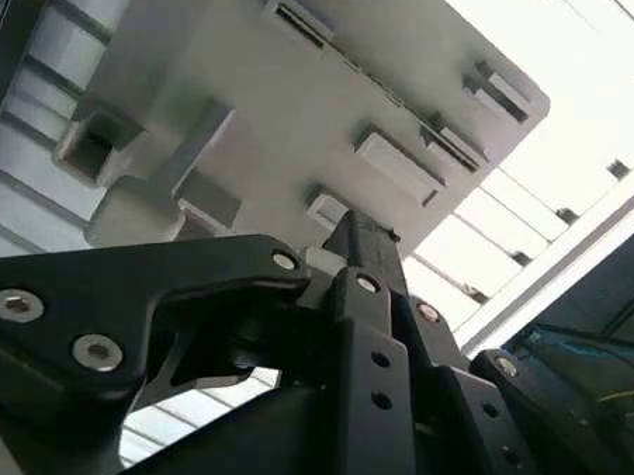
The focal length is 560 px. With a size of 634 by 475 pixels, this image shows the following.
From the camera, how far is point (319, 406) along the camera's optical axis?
0.087 meters

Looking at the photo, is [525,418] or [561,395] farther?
[561,395]

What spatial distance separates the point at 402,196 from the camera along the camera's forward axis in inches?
13.52

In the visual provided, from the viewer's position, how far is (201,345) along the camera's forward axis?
0.109 metres

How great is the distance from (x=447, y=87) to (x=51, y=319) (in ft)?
0.910

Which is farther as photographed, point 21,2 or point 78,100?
point 78,100

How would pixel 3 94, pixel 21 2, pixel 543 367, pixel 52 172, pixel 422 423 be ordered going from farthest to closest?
pixel 543 367
pixel 52 172
pixel 3 94
pixel 21 2
pixel 422 423

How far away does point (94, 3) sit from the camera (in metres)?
0.309

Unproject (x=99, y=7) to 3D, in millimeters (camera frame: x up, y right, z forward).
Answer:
(124, -118, 310)

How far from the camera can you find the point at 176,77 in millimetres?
320

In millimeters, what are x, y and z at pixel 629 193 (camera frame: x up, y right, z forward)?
(27, 194, 343)

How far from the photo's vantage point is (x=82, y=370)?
7.0 centimetres

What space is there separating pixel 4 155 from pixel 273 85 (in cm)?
17.9

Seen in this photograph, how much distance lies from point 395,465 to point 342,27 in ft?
0.883

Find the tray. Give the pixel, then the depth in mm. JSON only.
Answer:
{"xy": [243, 96], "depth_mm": 322}

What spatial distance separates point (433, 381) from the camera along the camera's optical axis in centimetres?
10.4

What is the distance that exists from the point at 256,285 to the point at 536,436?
62 mm

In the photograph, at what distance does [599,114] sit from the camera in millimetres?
323
